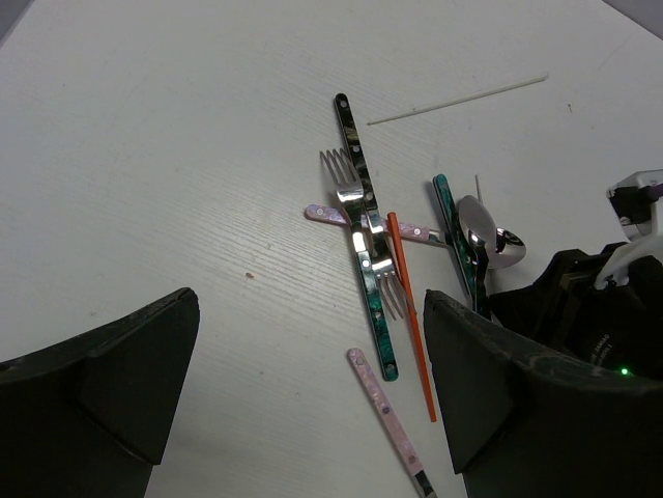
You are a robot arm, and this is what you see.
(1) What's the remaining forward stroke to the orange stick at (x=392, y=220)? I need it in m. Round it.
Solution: approx. 0.17 m
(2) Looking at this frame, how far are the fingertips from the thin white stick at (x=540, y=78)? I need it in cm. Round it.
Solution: approx. 44 cm
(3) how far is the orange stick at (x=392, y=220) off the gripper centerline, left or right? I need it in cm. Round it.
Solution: right 6 cm
